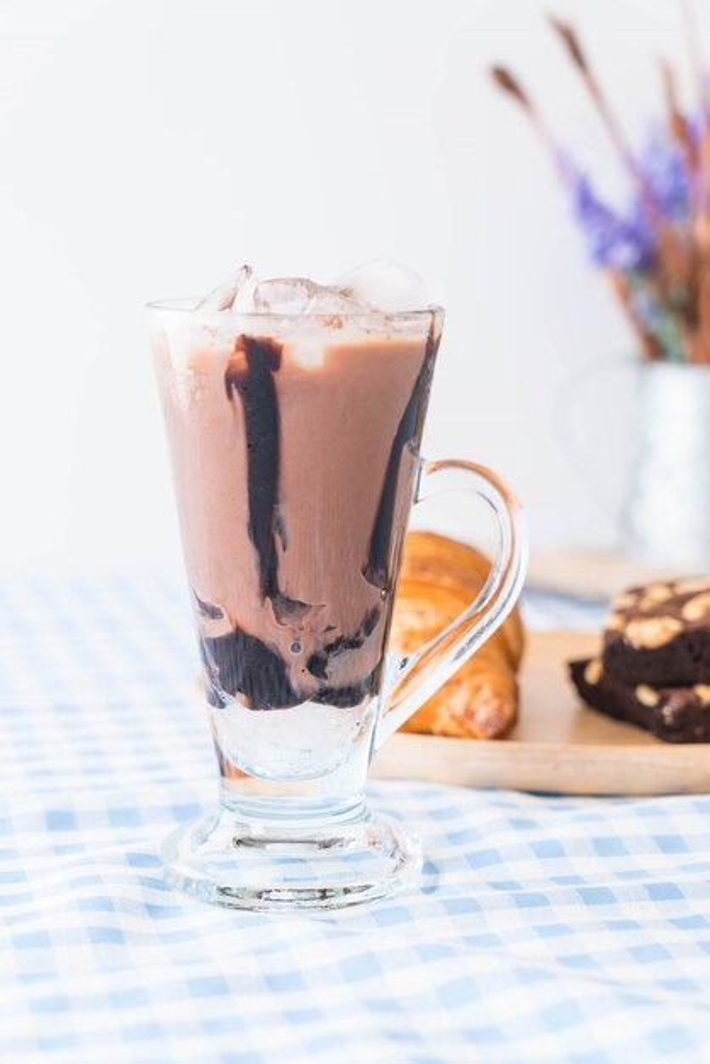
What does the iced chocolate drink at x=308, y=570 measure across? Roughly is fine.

Edge to edge, the iced chocolate drink at x=308, y=570 spans 8 centimetres.

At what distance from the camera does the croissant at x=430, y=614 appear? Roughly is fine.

The z-distance from the camera to the croissant at x=430, y=614 is 74 centimetres.

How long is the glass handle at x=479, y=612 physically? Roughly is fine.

In real life, the glass handle at x=479, y=612 is about 7 centimetres long.

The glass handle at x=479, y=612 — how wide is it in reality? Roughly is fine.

To fit around the glass handle at x=479, y=612, the fingers should spread 4 centimetres.

